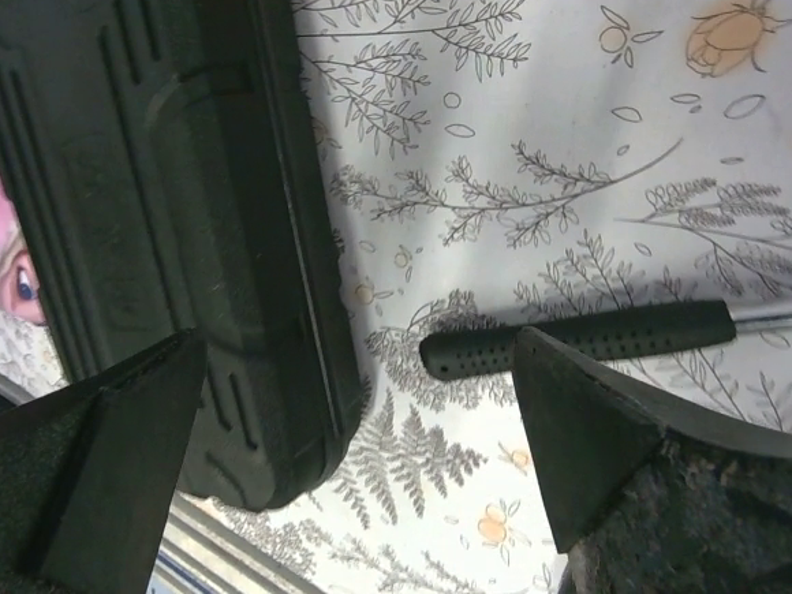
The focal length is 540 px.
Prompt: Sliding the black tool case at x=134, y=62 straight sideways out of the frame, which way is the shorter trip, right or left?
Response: Left.

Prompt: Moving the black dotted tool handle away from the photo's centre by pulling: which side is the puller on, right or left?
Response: Right.

